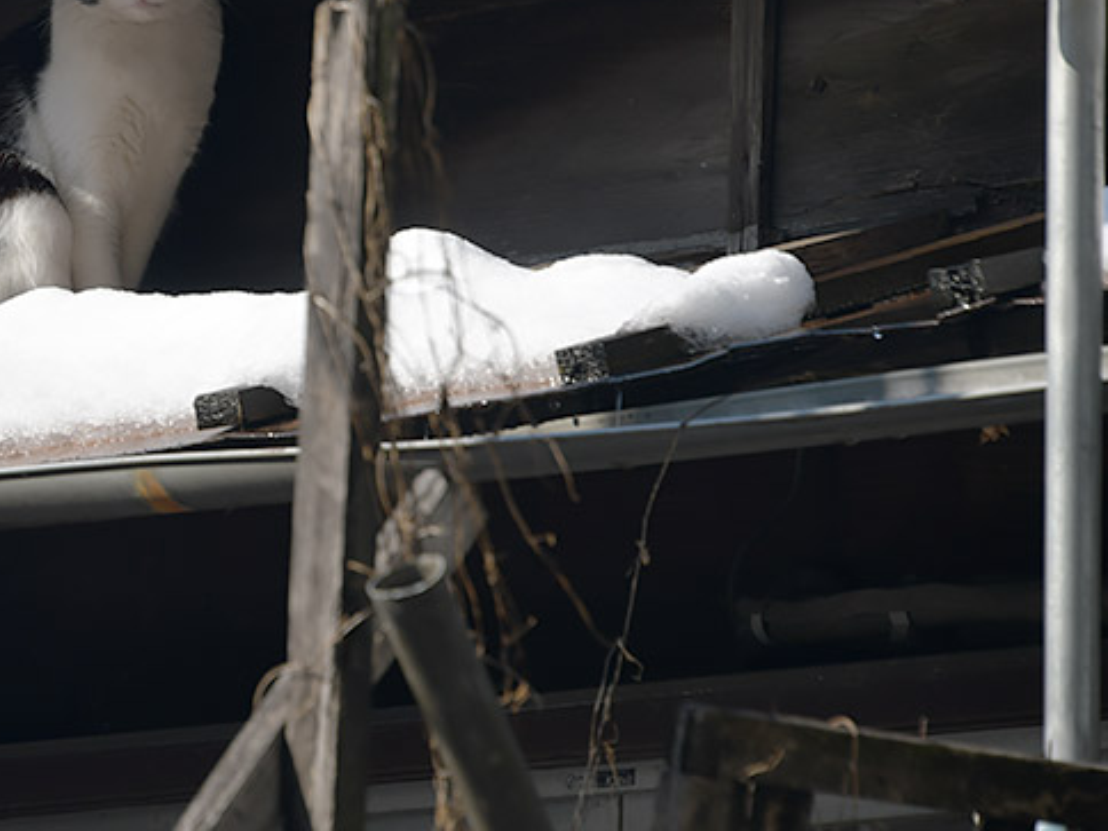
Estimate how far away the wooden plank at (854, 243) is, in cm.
781.2
